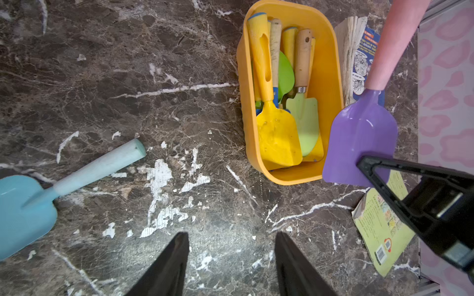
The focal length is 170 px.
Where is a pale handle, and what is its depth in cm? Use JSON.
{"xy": [407, 10], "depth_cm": 13.6}
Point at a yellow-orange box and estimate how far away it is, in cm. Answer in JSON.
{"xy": [295, 14], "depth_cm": 25.6}
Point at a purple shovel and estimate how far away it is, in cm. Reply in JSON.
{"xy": [364, 131], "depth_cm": 18.3}
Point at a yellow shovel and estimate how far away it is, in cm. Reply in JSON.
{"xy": [280, 149], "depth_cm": 26.4}
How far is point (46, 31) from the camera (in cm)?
20.6
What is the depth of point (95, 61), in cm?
22.1
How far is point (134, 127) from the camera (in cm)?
23.4
